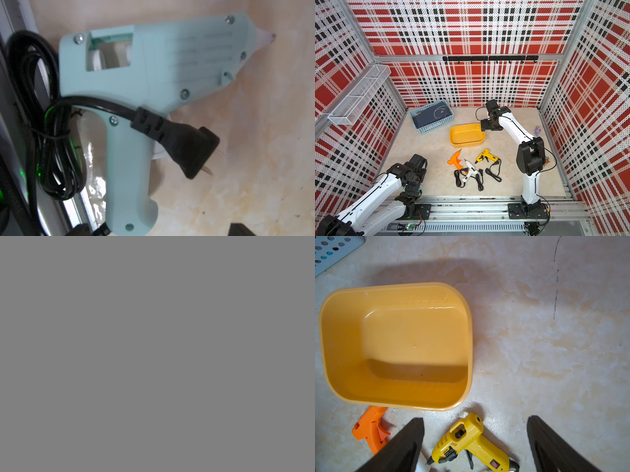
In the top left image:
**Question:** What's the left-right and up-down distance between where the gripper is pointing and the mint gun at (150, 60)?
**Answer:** Left: 0.004 m, up: 0.085 m

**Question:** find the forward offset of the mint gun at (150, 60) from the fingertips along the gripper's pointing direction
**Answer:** 0.023 m

